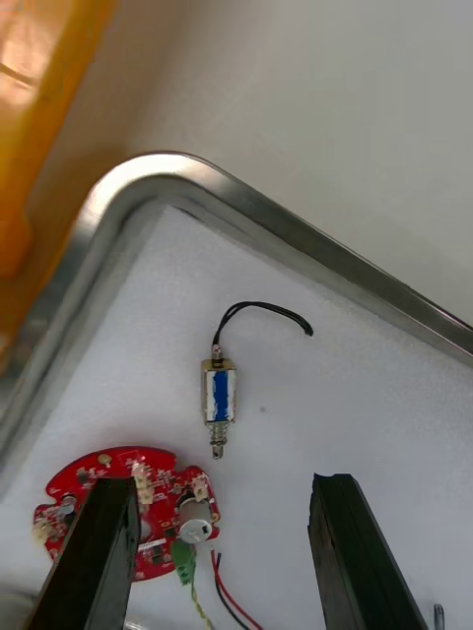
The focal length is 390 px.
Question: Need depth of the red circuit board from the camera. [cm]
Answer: about 19.8 centimeters

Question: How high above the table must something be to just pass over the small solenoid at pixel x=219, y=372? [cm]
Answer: about 1.6 centimeters

